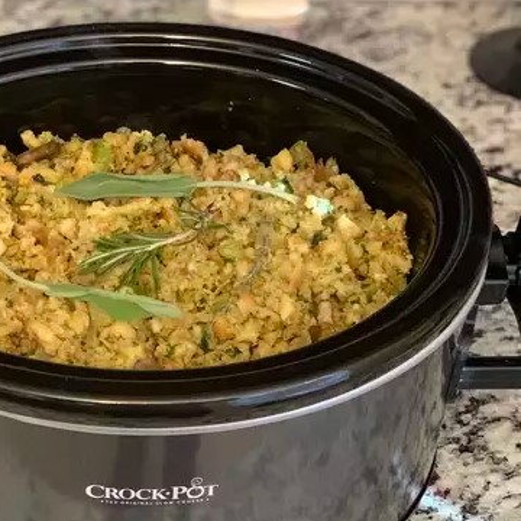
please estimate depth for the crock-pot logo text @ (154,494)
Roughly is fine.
about 0.85 meters

